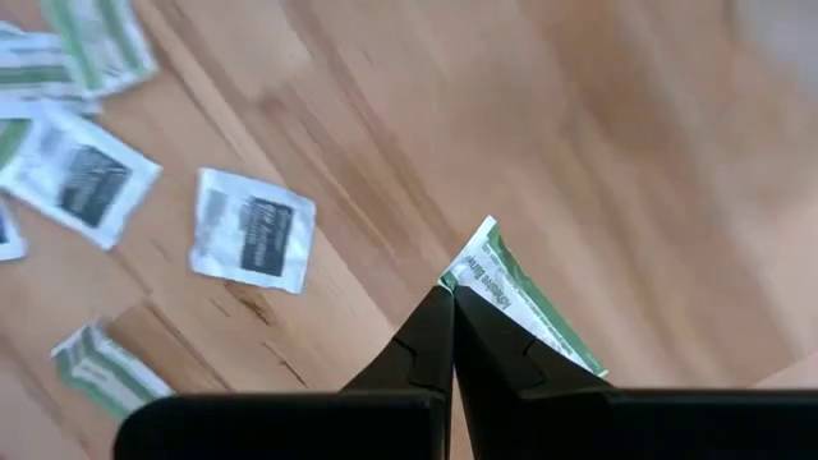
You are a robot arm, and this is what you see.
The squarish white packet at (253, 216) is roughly 5.6 cm across.
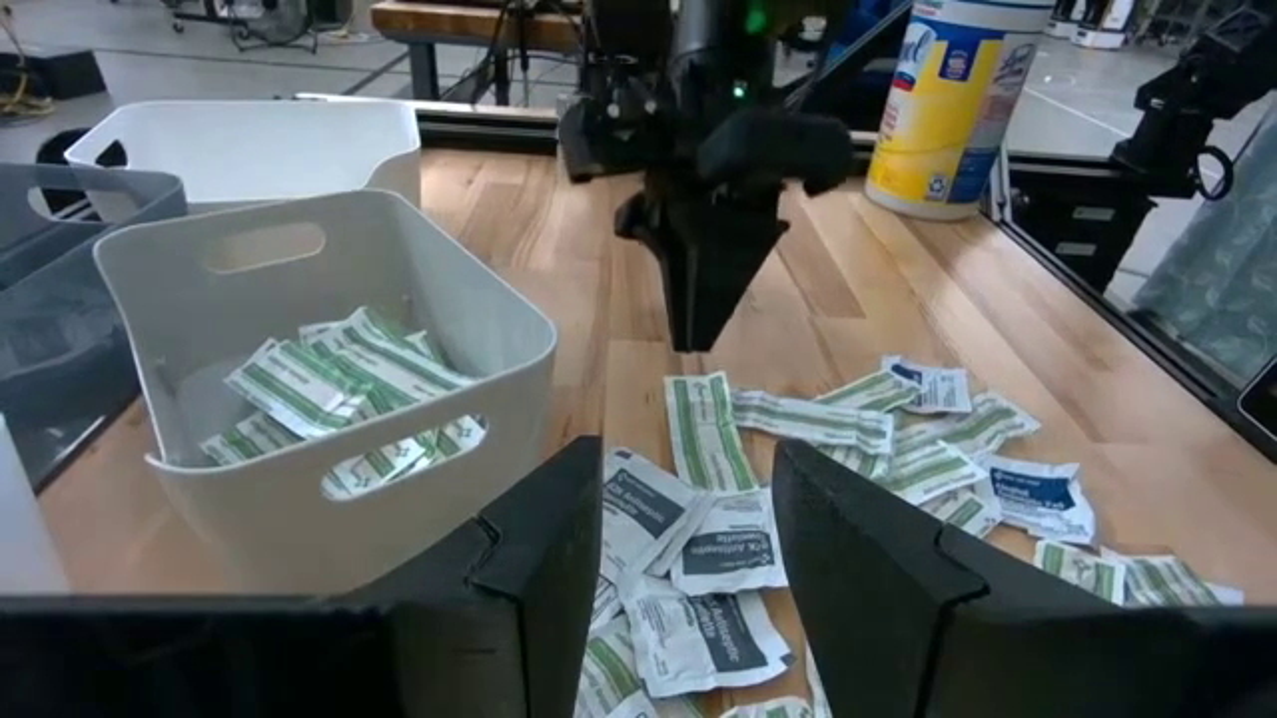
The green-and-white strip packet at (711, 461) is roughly 3.3 cm across.
